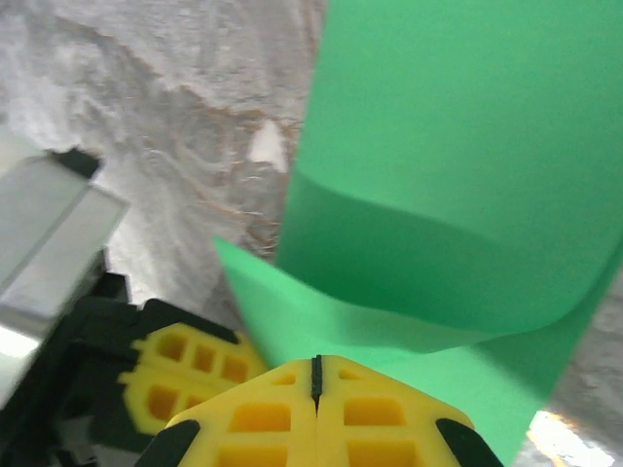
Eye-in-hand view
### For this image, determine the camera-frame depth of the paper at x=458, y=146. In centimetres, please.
9.9 centimetres or so.

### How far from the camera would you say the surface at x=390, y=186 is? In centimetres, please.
Around 11.3 centimetres.

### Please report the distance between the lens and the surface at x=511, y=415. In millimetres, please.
97 millimetres or so.

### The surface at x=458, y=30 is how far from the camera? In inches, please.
It's about 3.8 inches away.

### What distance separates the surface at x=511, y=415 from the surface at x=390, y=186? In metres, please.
It comes to 0.069 metres.

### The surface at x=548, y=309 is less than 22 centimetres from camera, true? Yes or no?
yes

